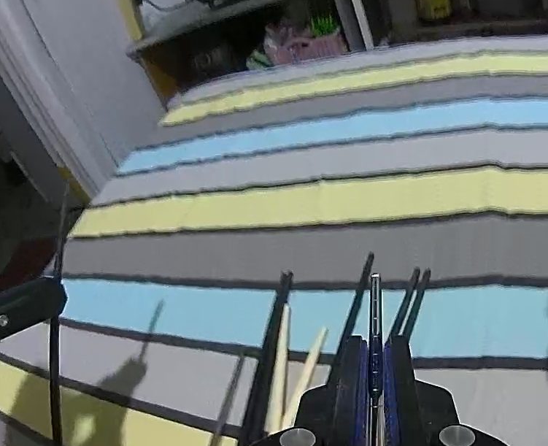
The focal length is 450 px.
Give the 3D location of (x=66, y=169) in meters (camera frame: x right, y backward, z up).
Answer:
(-0.720, -1.422, 0.181)

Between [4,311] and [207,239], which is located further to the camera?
[207,239]

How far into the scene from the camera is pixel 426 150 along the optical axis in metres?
0.340

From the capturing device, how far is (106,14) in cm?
125.4

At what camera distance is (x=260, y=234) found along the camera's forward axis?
347 mm

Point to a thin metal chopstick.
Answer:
(375, 310)

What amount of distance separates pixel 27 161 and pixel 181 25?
1182 mm

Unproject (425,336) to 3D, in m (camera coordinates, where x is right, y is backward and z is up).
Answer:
(0.080, -0.226, -0.061)

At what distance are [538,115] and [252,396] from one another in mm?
308

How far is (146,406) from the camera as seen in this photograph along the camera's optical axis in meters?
0.271

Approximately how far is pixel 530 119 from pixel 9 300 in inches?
14.96

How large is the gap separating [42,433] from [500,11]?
152.8 centimetres

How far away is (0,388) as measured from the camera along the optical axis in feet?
1.139

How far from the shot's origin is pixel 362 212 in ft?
1.038

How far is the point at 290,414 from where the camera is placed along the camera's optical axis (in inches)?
8.85

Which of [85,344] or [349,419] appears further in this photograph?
[85,344]

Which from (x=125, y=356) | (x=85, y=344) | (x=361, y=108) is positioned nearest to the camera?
(x=125, y=356)

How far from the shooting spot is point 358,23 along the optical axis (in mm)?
1124
